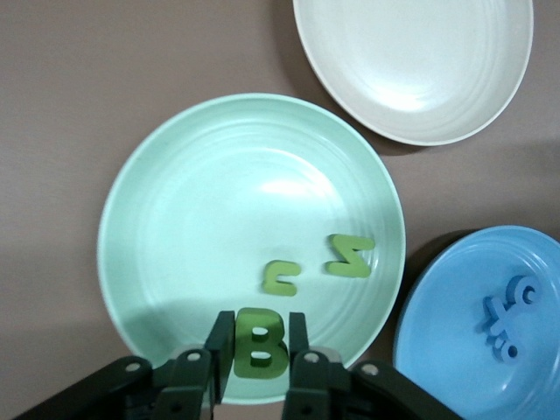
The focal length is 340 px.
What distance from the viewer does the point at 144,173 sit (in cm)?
20.1

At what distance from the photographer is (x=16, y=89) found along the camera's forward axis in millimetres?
202

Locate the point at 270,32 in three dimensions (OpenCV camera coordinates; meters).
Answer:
(-0.009, -0.129, 0.240)

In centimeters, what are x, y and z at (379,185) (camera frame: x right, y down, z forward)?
(6.7, -2.0, 23.5)

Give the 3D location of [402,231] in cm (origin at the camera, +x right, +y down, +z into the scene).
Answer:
(8.3, 1.2, 23.5)

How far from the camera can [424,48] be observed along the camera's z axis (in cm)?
26.4

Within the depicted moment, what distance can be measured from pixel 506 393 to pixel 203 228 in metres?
0.296

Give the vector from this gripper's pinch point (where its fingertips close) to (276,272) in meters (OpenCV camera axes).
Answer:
(0.006, -0.022, 0.069)

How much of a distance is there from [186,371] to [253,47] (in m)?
0.211

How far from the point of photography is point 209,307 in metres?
0.228

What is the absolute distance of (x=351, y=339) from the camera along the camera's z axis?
23.5cm

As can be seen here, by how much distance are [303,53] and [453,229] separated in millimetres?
185

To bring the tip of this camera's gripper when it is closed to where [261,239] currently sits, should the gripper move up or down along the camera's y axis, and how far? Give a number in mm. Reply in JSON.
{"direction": "up", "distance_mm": 45}

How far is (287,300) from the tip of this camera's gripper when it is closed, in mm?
78

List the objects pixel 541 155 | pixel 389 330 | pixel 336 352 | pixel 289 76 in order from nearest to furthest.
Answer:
pixel 336 352 < pixel 289 76 < pixel 389 330 < pixel 541 155

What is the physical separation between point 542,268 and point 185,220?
29.8 centimetres

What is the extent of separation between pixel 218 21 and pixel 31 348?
0.797ft

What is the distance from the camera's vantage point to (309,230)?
0.244 m

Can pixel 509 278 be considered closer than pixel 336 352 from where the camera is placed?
No

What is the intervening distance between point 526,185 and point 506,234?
6.6 centimetres

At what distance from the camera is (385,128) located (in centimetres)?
24.0

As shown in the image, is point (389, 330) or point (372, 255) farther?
point (389, 330)

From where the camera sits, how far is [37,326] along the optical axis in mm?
208

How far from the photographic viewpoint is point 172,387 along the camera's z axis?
0.315 feet

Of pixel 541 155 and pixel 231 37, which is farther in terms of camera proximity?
pixel 541 155

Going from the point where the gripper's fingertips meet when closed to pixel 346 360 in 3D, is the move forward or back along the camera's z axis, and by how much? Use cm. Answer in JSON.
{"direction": "forward", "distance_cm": 6.2}

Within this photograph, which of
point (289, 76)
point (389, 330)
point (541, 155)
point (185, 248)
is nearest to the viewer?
point (185, 248)
